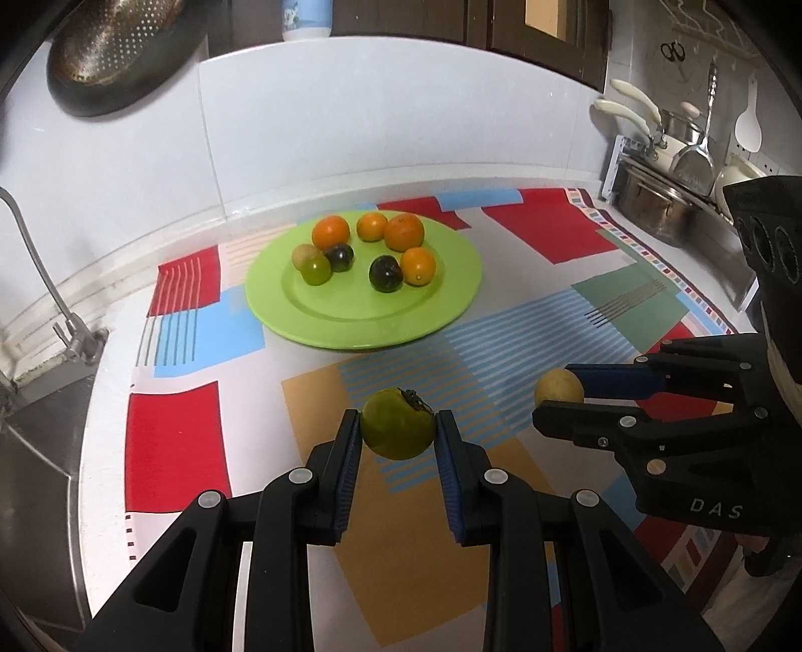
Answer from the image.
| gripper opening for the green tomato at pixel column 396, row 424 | 28 millimetres. |
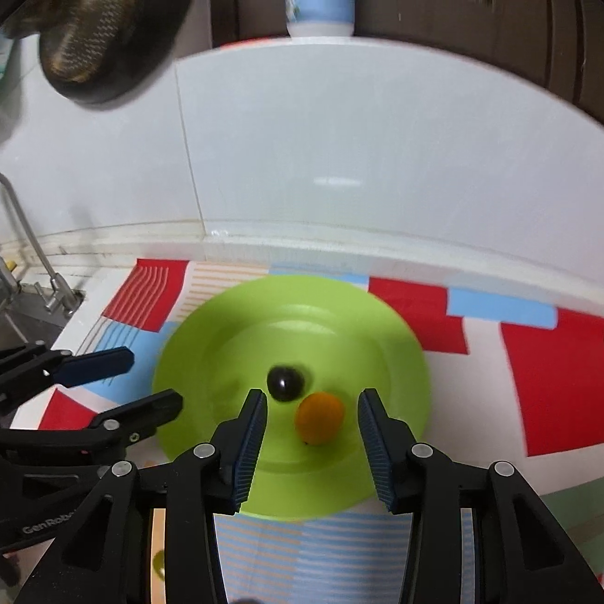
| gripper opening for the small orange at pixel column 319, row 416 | 31 millimetres. |
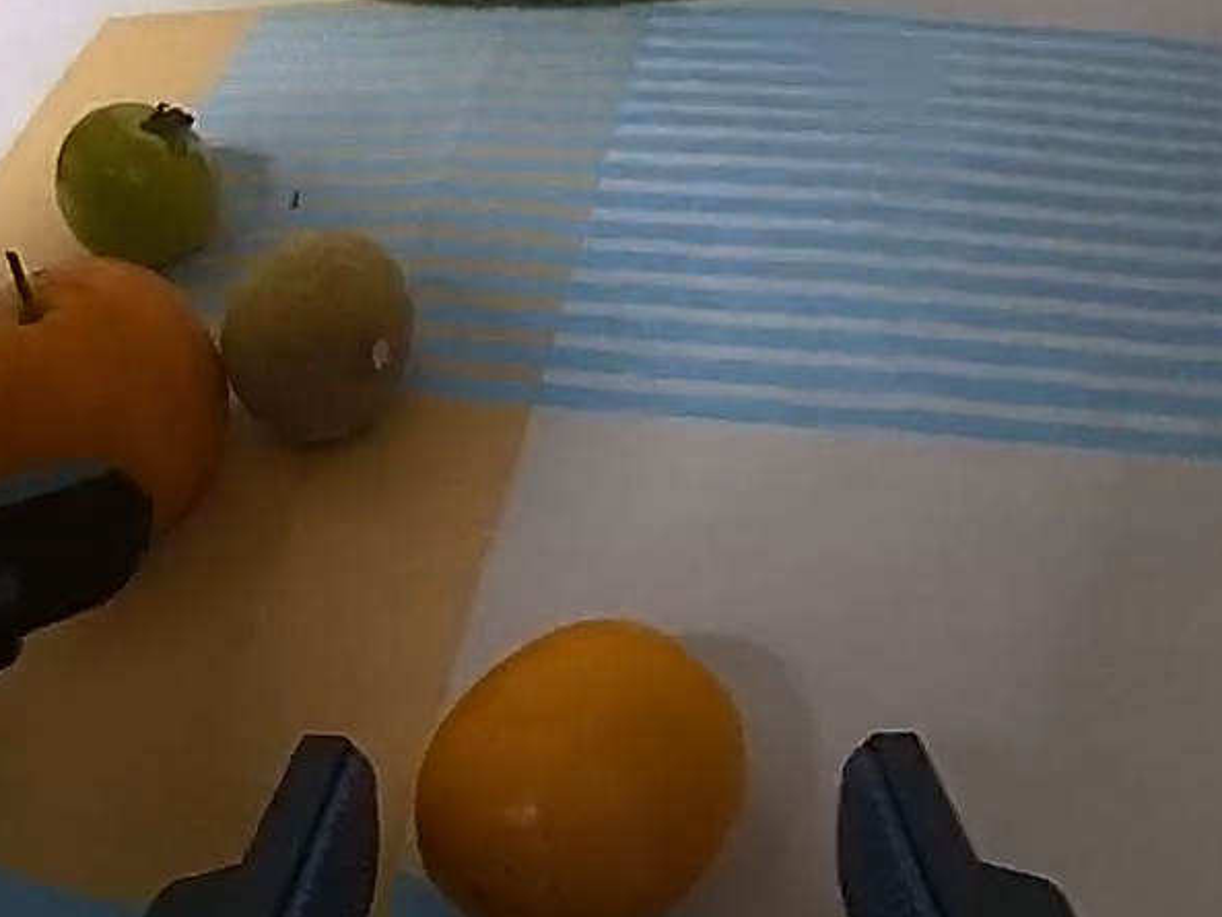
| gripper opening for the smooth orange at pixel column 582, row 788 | 34 millimetres. |
